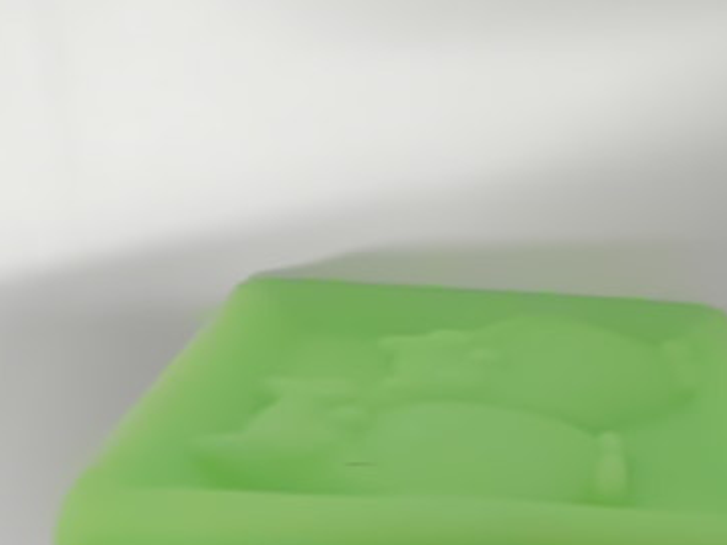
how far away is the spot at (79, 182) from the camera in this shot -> 114 mm
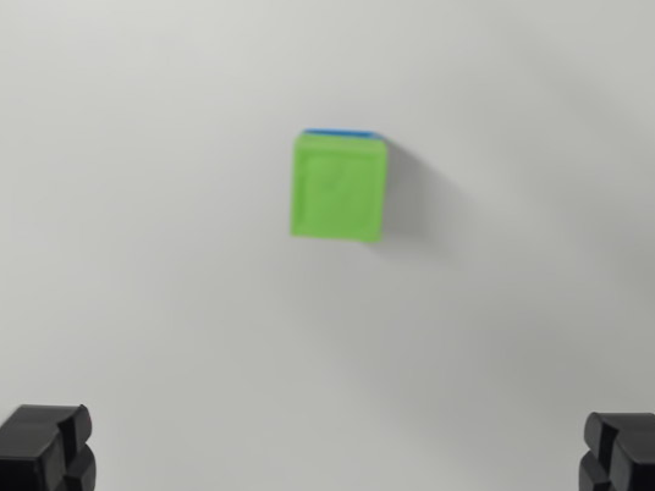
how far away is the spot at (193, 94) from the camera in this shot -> 453 mm
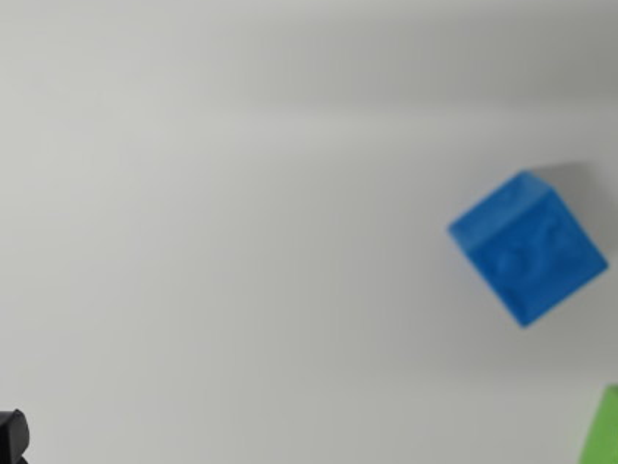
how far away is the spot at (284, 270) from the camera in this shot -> 429 mm
